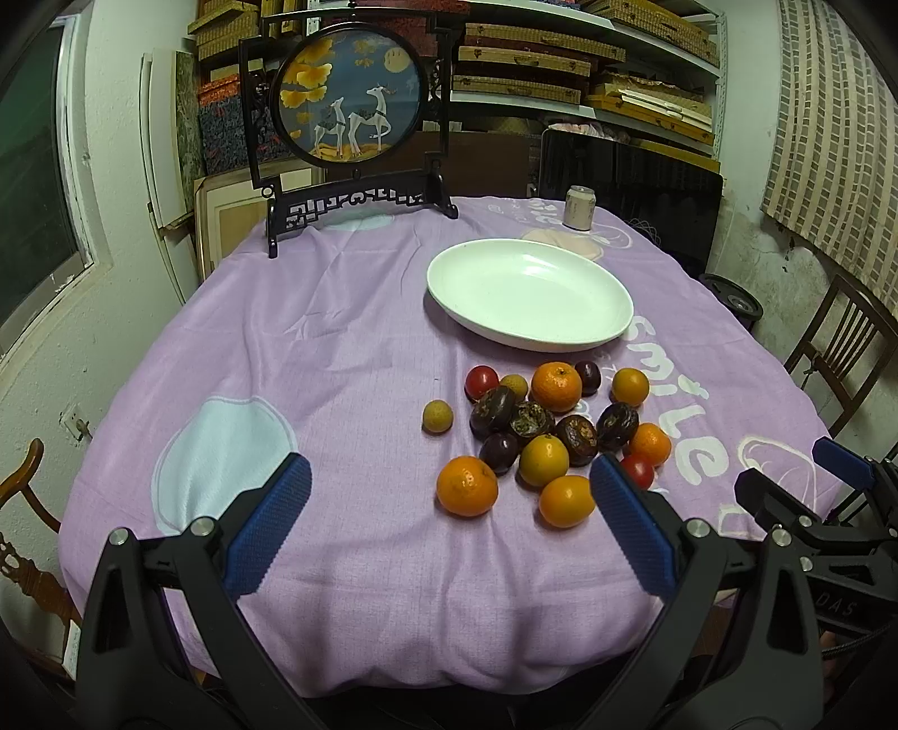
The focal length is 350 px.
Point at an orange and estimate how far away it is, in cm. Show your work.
Location: (466, 482)
Edge pixels: (436, 486), (497, 486)
Apparent size = 497 − 436 = 61 px
Actual size ≈ 3.8 cm
Depth = focal length × actual size / apparent size = 350 × 3.8 / 61 = 21.8 cm
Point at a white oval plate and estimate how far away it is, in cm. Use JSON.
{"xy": [528, 295], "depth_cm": 43.0}
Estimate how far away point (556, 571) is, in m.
0.177
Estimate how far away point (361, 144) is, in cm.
56.0
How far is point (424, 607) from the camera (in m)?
0.157
